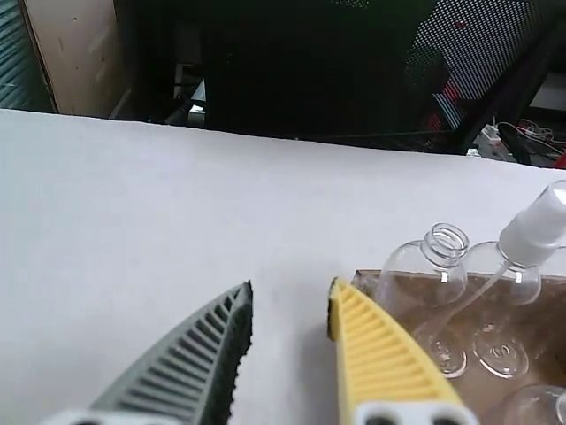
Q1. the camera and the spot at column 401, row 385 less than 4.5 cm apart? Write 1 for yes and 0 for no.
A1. 0

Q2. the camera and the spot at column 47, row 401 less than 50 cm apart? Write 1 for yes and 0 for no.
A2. 1

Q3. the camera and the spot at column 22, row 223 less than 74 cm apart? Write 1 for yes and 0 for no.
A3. 1

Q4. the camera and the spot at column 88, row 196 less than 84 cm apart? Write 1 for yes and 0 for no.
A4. 1

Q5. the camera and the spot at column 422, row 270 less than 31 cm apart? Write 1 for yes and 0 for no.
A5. 1

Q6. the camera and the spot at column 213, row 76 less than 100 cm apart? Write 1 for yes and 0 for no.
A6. 1

